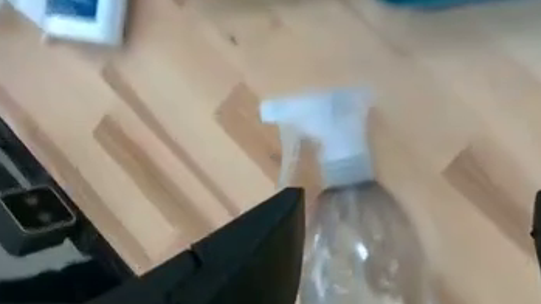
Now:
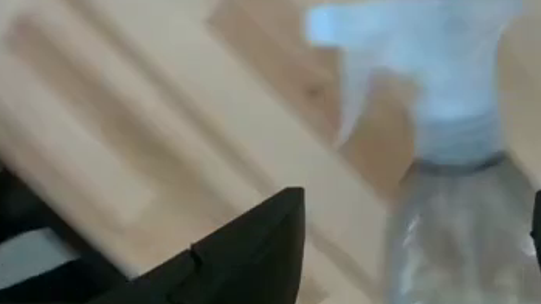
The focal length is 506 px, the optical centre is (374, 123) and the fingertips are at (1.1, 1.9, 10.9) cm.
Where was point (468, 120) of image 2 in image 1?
[349, 161]
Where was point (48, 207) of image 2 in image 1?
[108, 245]
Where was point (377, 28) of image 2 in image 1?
[297, 110]
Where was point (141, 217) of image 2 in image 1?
[166, 249]
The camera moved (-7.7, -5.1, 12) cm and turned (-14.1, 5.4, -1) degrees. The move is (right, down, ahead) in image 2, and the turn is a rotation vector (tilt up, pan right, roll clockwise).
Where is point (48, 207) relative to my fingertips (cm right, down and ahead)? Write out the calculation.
Match in image 1: (108, 245)
Lens distortion: small
Without the rotation = (108, 245) rotated by (14.1, -5.4, 1) degrees = (51, 116)
Parallax in y = 116 - 207 = -91 px
Pixels from centre = 116 - 123 = -7 px
Depth = (focal length * move down - pixels from centre * move ahead) / parallax = (506 * (-5.1) - (-7) * 12) / (-91) = (-2580.6 - (-84)) / (-91) = -2496.6 / (-91) = 27.4 cm
Right of the camera ~ -17.8 cm
Down from the camera ~ 4.6 cm
From the fingertips = (right, down, depth) - fingertips = (-17.8, 4.6, 27.4) - (1.1, 1.9, 10.9) = (-18.9, 2.7, 16.5) cm
Would closing now pinch that exact spot? no
